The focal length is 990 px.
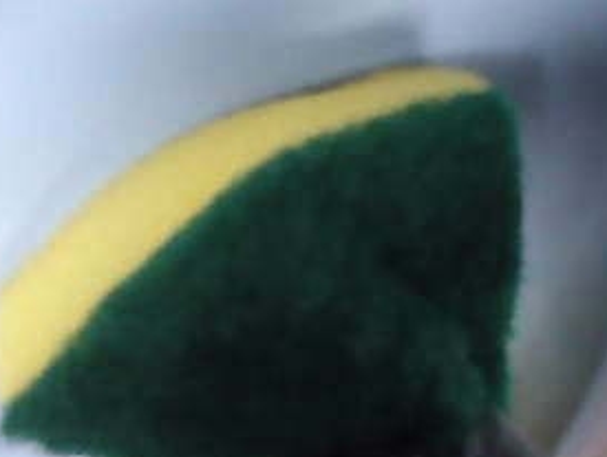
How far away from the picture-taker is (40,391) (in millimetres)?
191

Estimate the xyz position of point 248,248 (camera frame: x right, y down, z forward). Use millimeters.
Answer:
(-8, 3, 152)

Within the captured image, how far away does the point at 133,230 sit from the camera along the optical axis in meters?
0.206

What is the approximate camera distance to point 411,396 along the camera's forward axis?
0.406 feet

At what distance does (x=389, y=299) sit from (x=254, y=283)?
0.023 meters

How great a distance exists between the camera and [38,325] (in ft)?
0.673

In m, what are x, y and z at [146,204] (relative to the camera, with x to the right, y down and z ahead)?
(-0.032, -0.005, 0.210)

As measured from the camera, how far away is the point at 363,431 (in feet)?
0.424

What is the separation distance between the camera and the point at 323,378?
0.448 feet

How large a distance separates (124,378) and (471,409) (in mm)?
69

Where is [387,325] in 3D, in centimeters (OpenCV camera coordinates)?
(1.1, 1.3, 13.1)

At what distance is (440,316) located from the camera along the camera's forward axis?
5.34 inches

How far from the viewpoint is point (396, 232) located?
0.481 ft

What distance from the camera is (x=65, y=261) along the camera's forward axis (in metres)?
0.211
